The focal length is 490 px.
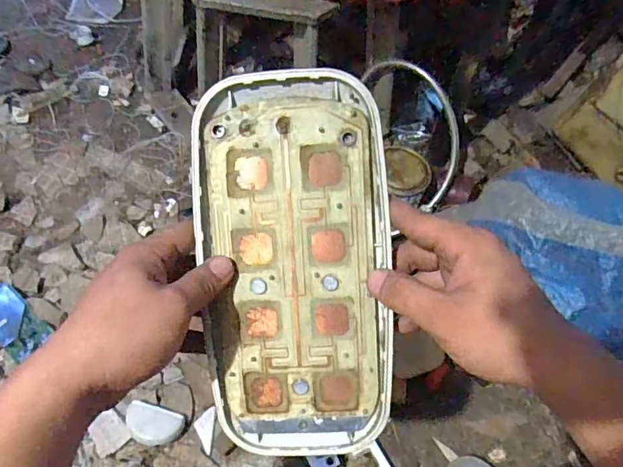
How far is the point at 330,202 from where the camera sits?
0.308 metres

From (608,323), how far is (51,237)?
0.883 m

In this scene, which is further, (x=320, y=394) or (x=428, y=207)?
(x=428, y=207)

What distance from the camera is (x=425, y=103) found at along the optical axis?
96.3 cm

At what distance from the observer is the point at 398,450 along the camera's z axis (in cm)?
71.6

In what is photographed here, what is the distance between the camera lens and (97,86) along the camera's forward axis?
103.4 centimetres

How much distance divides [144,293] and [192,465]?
21.41 inches

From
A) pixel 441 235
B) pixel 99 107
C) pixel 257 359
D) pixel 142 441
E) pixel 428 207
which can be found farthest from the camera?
pixel 99 107

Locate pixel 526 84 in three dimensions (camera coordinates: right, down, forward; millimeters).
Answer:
(442, -306, 1047)

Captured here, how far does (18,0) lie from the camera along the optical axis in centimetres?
112.6

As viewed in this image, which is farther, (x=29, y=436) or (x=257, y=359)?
(x=257, y=359)

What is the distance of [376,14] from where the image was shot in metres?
0.804

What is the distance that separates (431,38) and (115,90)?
65.5 centimetres

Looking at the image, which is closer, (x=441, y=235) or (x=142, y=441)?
(x=441, y=235)

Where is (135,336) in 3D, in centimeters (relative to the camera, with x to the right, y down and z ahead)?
(-9.0, 5.2, 24.3)

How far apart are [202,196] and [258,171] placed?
0.039m

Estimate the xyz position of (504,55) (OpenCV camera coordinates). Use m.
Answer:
(0.382, -0.353, 1.013)

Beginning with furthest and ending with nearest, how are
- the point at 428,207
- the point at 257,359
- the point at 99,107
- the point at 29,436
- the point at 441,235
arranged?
the point at 99,107, the point at 428,207, the point at 257,359, the point at 441,235, the point at 29,436

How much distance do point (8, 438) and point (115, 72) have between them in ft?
3.263

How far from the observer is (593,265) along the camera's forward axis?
2.147ft

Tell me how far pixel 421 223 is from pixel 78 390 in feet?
0.677

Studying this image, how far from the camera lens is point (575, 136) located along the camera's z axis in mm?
909

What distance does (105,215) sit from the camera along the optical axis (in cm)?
88.3
